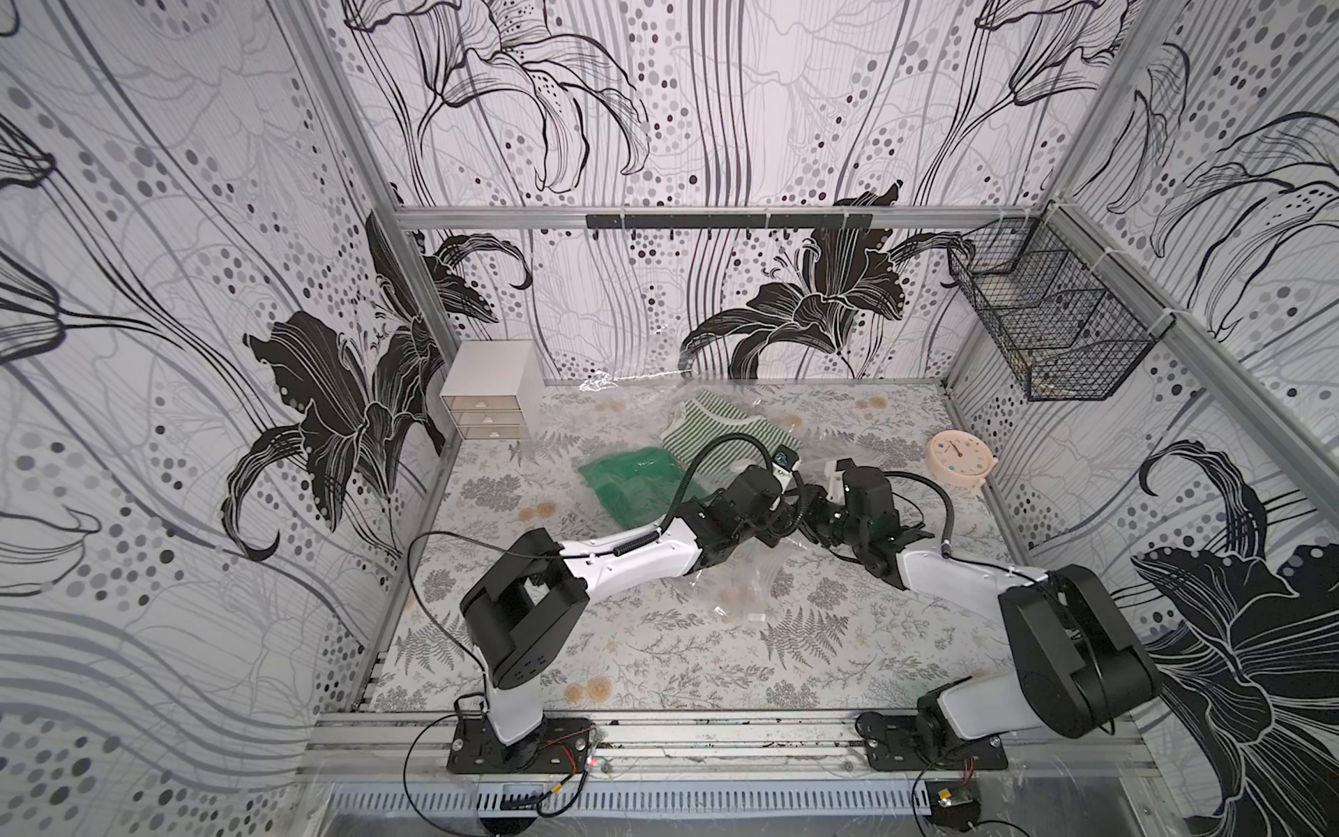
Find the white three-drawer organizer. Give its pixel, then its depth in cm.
(492, 389), 102.5 cm
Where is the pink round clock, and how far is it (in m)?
(956, 458), 1.058 m
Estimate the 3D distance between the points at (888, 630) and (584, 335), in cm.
85.6
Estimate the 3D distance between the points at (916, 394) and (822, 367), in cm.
22.8
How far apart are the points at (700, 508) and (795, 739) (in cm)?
40.2
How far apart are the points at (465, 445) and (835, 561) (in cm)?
81.0
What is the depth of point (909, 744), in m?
0.744
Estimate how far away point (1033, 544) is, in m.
0.995
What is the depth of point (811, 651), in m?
0.842
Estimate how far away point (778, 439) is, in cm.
110.3
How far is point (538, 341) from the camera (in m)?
1.180
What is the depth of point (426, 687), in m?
0.813
